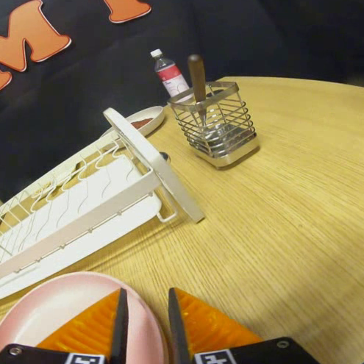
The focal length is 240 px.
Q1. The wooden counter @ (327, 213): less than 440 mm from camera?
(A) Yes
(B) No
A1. A

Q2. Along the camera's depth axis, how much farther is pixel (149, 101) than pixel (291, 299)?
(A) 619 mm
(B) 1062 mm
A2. A

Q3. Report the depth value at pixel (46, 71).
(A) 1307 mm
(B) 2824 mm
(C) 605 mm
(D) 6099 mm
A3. C

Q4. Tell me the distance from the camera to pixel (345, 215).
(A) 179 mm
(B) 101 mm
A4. A

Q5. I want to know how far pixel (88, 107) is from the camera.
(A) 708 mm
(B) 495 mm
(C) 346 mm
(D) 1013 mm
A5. A

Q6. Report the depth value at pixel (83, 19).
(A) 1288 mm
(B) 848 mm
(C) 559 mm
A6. C

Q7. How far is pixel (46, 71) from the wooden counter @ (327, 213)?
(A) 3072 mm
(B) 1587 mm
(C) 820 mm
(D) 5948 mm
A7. C

